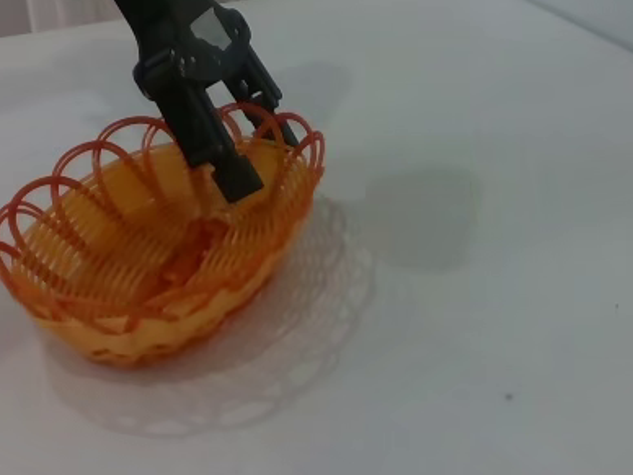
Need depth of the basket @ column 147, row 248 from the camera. 444 mm or so.
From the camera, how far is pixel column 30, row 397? I'd estimate 370 mm.
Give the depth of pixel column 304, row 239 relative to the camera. The depth is 463 mm.
